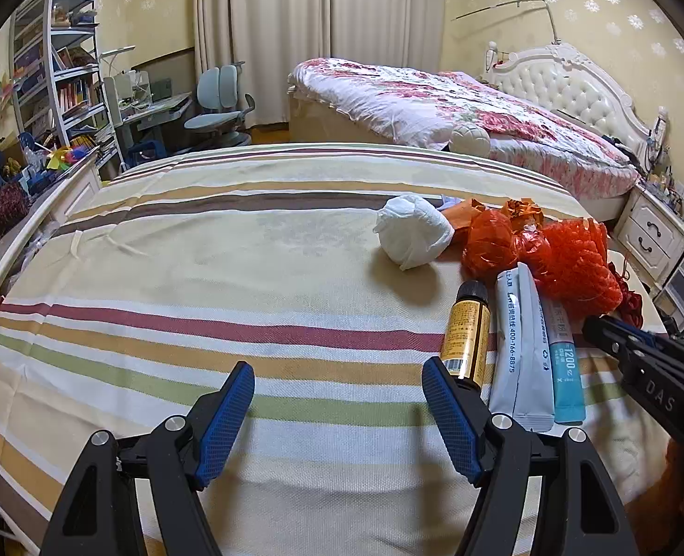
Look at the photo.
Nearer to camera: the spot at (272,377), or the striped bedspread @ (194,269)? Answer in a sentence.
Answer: Weighing the spot at (272,377) against the striped bedspread @ (194,269) for camera distance, the nearer is the spot at (272,377).
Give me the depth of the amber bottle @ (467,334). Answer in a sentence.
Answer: The camera sees the amber bottle @ (467,334) at a depth of 12.6 centimetres.
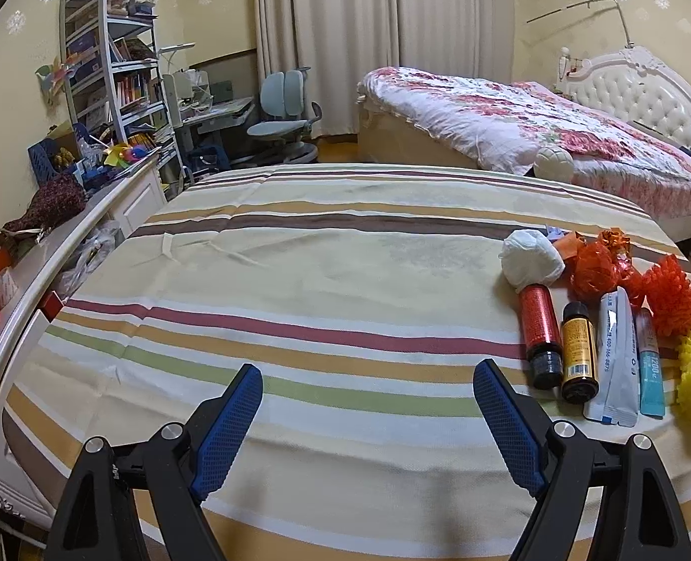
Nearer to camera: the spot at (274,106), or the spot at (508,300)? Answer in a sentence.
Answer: Weighing the spot at (274,106) against the spot at (508,300) for camera distance, the nearer is the spot at (508,300).
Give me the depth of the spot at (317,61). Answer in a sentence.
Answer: The camera sees the spot at (317,61) at a depth of 213.7 centimetres.
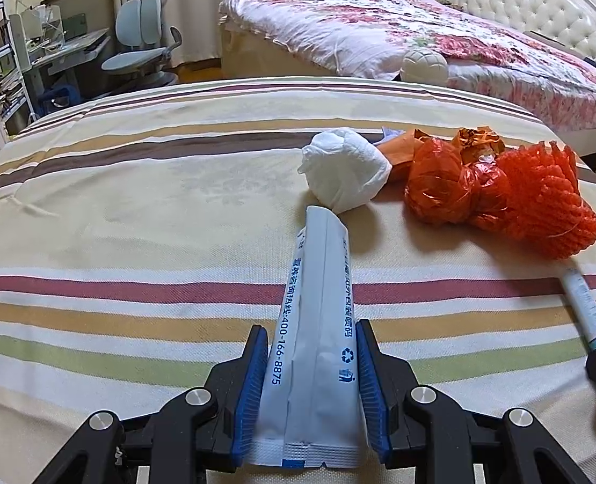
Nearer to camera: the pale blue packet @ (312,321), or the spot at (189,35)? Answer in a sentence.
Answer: Weighing the pale blue packet @ (312,321) against the spot at (189,35) for camera distance, the nearer is the pale blue packet @ (312,321).
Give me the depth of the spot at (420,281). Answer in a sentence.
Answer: The camera sees the spot at (420,281) at a depth of 15.5 centimetres.
